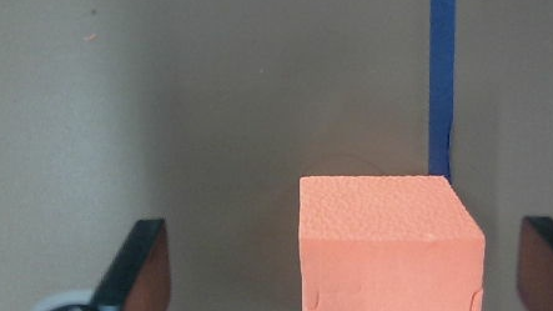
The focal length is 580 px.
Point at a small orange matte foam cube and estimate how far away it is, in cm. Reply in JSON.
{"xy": [391, 242], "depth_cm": 18.6}
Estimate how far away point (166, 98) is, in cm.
24.0
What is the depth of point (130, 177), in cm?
24.6
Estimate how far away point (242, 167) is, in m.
0.245
